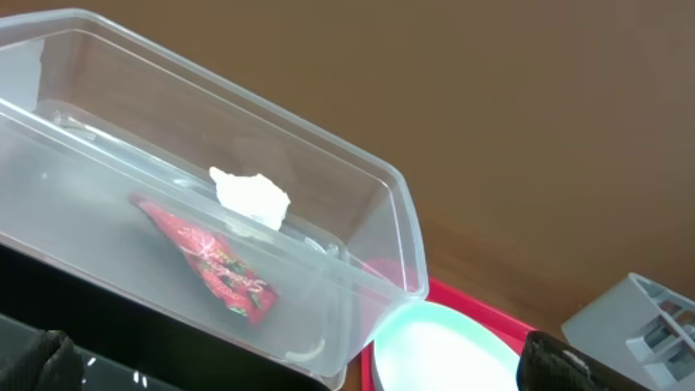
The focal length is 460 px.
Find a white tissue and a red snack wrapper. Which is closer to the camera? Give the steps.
White tissue: pixel (250, 196), depth ≈ 37.7 cm
Red snack wrapper: pixel (235, 284), depth ≈ 28.0 cm
Compare the depths: 28.0 < 37.7
Closer: red snack wrapper
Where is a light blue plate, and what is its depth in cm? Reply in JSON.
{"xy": [442, 362], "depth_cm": 38.5}
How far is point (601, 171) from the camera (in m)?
0.618
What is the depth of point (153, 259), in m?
0.274
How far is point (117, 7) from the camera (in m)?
0.558
